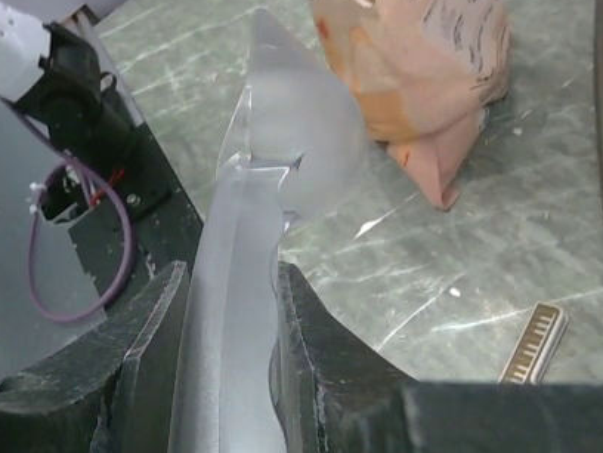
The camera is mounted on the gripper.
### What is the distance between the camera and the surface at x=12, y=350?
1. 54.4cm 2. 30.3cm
1. 54.4cm

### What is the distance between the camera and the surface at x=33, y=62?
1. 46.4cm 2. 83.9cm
1. 46.4cm

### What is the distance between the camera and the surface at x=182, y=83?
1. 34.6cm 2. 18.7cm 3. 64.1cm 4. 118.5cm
3. 64.1cm

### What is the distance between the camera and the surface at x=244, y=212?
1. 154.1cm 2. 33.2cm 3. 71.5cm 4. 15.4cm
4. 15.4cm

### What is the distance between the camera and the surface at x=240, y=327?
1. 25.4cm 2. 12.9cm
2. 12.9cm

